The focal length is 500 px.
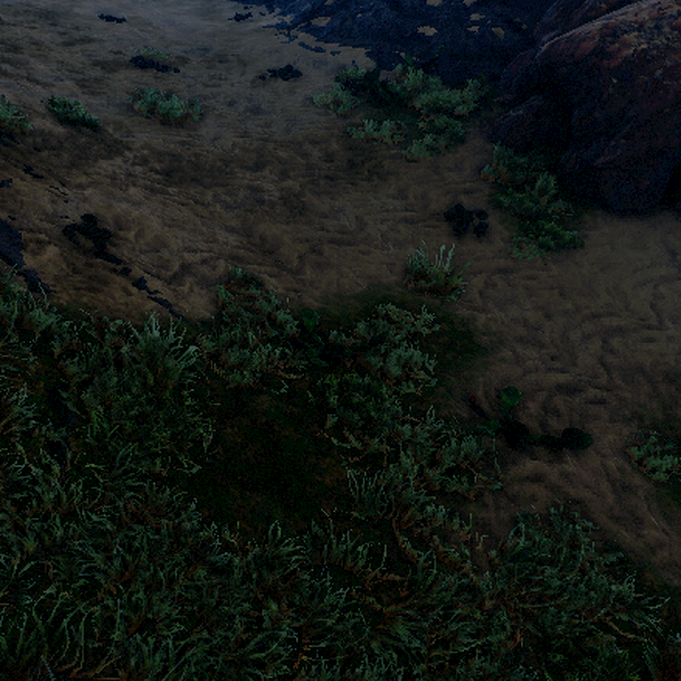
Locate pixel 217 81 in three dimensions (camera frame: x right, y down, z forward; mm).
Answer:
(-2318, -4787, 9913)

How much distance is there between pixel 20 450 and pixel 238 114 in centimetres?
790

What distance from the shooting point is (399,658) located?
196 cm

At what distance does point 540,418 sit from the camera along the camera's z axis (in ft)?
13.2

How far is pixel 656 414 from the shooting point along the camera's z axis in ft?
14.5

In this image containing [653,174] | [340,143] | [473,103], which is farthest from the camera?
[473,103]

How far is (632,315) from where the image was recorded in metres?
5.58

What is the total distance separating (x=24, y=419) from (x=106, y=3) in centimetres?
1496

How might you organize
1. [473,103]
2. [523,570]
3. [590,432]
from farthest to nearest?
[473,103], [590,432], [523,570]

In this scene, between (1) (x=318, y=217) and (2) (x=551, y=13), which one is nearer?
(1) (x=318, y=217)

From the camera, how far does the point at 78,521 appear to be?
5.73ft

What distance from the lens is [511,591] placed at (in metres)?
2.54

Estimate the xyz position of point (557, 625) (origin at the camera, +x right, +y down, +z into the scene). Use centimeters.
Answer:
(107, 142, 233)

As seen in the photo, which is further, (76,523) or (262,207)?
(262,207)

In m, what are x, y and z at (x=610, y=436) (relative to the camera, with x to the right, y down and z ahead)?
(2.18, 0.80, 4.01)

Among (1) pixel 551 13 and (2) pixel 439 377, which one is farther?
(1) pixel 551 13

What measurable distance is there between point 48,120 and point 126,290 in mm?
3640

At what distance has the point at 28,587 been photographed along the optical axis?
4.86ft

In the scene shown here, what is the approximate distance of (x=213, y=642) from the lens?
1.59 meters

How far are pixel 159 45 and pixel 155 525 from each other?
11.9 metres

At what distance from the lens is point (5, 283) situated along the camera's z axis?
2552 mm

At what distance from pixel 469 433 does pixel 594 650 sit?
5.10 feet

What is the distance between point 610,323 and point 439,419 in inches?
112
